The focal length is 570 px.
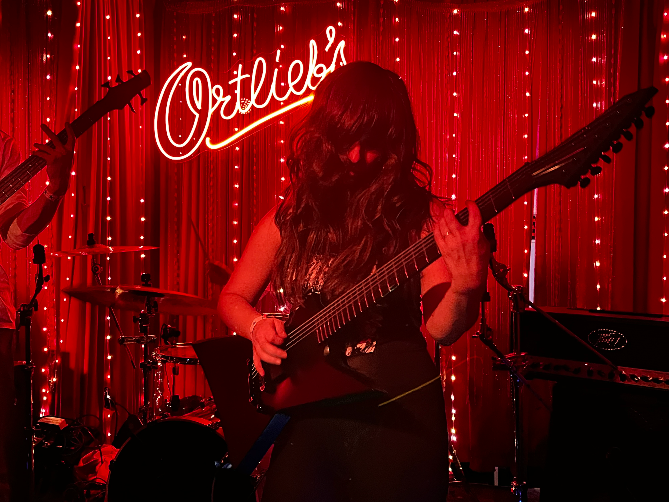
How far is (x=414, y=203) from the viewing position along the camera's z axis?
147 cm

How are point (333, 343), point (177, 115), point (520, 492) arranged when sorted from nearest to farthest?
point (333, 343)
point (520, 492)
point (177, 115)

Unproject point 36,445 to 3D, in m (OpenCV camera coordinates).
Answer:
(-1.70, 1.10, 3.25)

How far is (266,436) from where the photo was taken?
4.64 ft

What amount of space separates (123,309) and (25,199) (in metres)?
0.75

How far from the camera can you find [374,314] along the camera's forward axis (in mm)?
1384

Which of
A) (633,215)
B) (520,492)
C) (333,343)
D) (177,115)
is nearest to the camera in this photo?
(333,343)

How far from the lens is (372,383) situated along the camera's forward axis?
4.24 ft

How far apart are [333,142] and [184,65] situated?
2494 millimetres

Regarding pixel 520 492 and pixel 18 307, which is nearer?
pixel 520 492

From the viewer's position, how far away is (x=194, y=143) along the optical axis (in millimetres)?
3907

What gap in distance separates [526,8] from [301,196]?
2654 mm

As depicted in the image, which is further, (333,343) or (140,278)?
(140,278)

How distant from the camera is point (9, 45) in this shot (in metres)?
3.75

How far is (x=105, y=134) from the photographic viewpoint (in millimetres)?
3810

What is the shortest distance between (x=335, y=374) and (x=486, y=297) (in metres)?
1.40

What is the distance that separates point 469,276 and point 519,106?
2610 millimetres

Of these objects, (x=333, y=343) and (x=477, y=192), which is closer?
(x=333, y=343)

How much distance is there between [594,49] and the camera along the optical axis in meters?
3.40

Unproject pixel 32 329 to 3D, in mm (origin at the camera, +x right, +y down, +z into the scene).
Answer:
(-1981, 516, 3750)

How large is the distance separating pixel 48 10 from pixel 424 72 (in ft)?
8.24

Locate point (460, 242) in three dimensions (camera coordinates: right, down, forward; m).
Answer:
(0.27, -0.02, 1.23)

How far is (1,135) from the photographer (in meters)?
2.62
